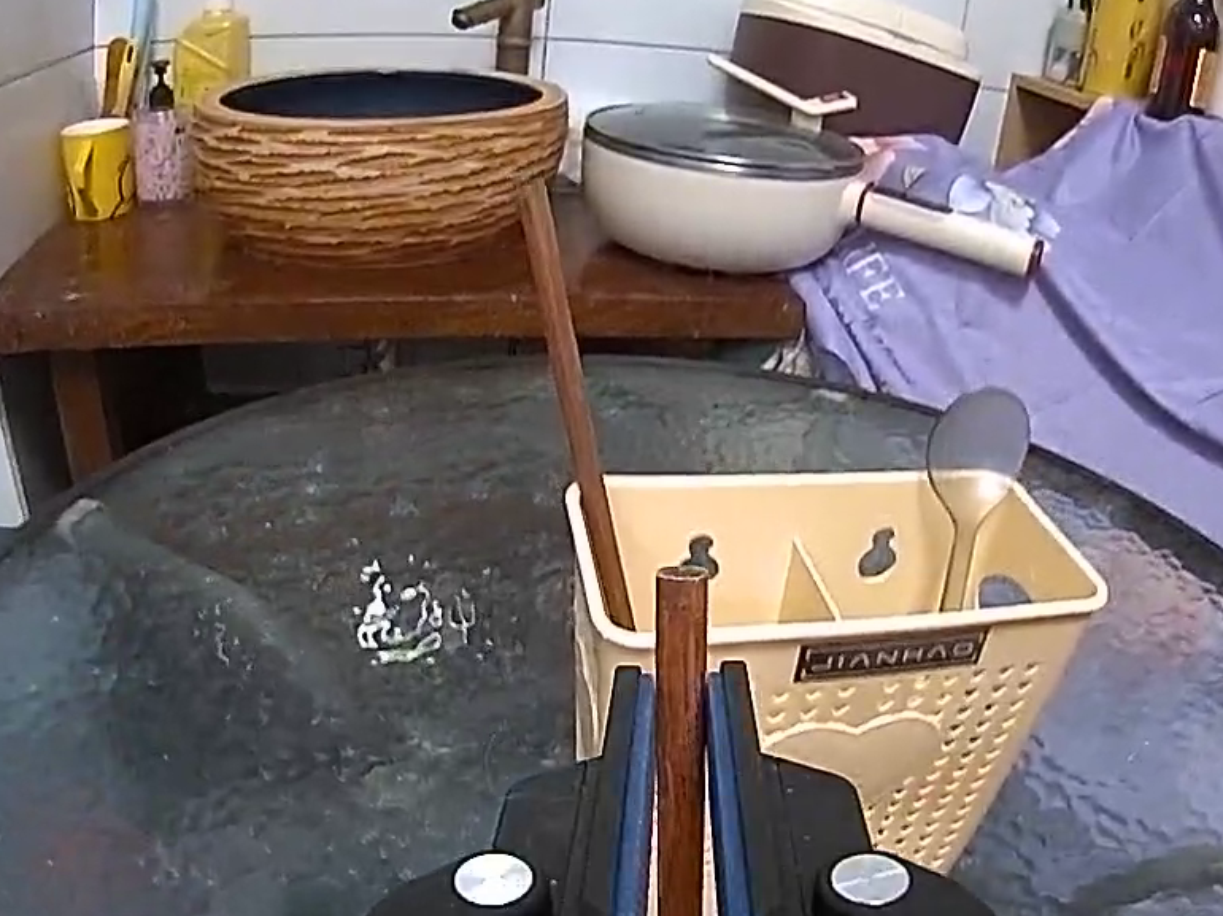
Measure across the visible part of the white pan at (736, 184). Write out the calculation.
Real span: about 44.1 cm
Edge pixels: (581, 166), (1041, 248)
Span in the image = sqrt((1041 - 581)^2 + (248 - 166)^2) = 467 px
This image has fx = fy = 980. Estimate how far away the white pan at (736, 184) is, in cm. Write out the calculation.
Distance = focal length * real span / span in the image = 980 * 44.1 / 467 = 92.5 cm
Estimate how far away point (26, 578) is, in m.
0.421
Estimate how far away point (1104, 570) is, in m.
0.553
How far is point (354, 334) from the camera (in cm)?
81.3
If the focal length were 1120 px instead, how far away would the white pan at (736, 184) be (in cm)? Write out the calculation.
Distance = focal length * real span / span in the image = 1120 * 44.1 / 467 = 105.8 cm
